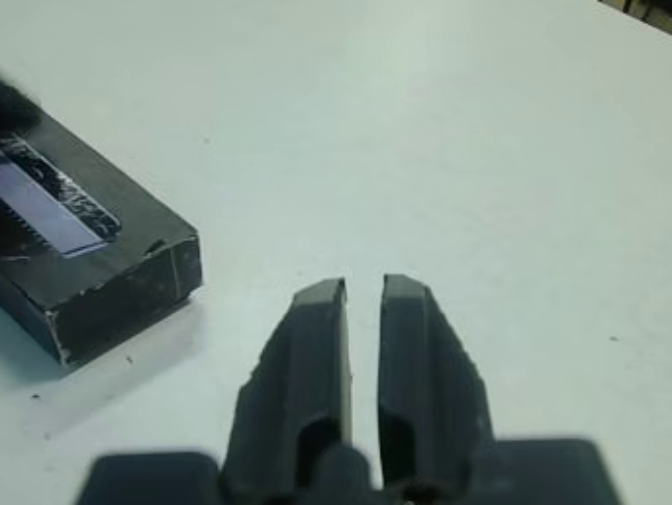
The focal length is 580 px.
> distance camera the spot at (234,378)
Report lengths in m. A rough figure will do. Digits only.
0.19
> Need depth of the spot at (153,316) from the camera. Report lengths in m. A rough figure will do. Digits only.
0.21
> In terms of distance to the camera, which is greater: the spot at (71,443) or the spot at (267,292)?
spot at (267,292)
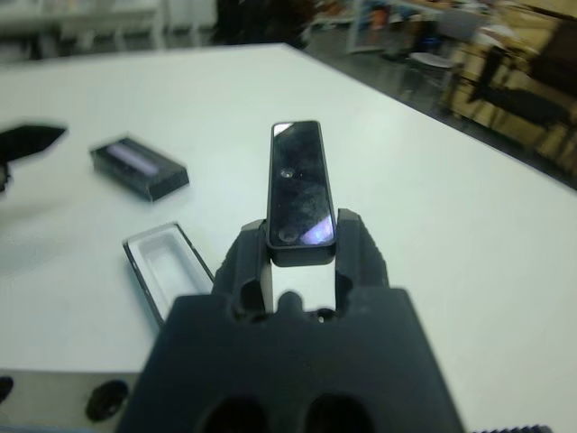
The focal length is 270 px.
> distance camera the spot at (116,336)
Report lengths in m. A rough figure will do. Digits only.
0.20
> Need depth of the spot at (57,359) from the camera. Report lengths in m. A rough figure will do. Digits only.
0.18
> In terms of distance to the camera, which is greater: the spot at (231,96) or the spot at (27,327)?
spot at (231,96)
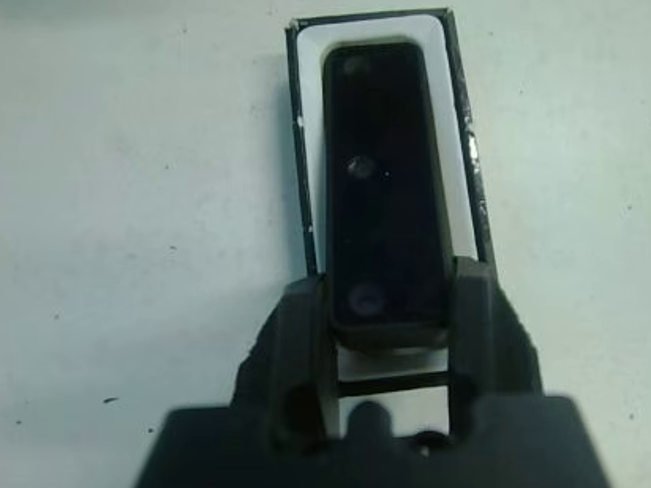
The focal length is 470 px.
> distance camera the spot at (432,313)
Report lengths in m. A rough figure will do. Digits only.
0.10
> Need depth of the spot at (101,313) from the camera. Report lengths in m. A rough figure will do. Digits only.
0.16
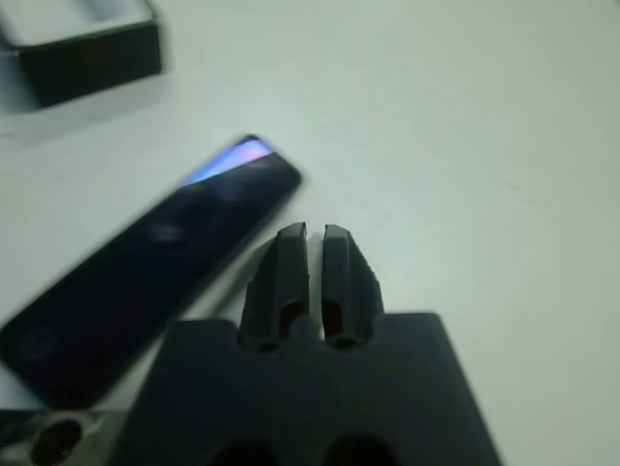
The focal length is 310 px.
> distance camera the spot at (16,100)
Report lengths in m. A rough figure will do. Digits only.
0.10
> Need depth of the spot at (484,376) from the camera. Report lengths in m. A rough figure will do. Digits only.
0.11
